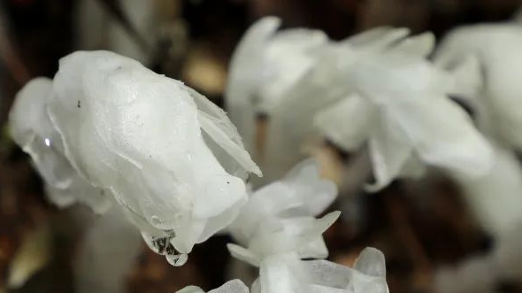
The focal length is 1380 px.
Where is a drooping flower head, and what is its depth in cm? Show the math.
Position in the image: (353, 100)
Edges: (231, 70), (488, 146)
Size in the image = sqrt((488 - 231)^2 + (146 - 70)^2) = 268 px
Real size: about 2.6 cm
Depth = focal length * real size / size in the image = 1380 * 2.6 / 268 = 13.4 cm
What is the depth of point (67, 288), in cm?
14.2
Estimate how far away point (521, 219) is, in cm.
15.7
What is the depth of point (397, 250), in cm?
16.8
